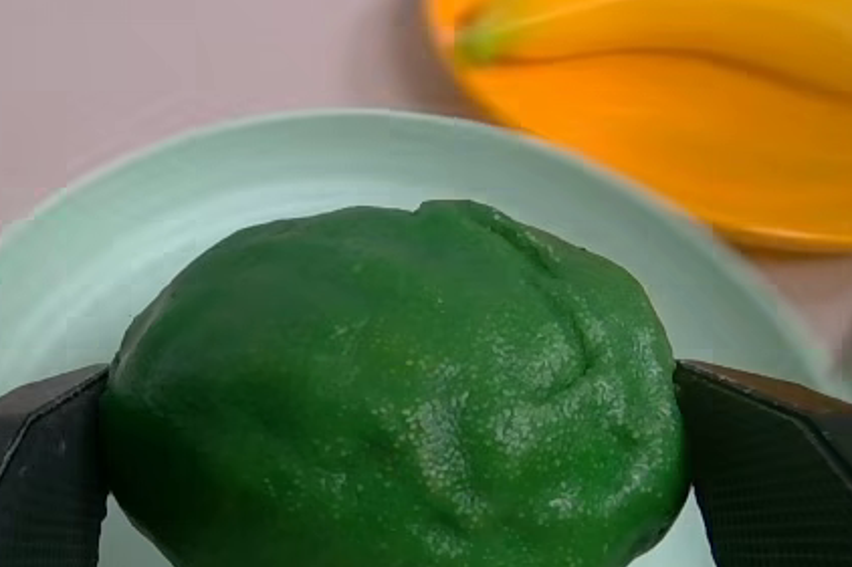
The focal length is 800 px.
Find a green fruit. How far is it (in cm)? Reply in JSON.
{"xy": [394, 432], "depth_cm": 7.5}
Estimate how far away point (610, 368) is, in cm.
8.6
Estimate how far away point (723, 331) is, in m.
0.18
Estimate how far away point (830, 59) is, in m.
0.26
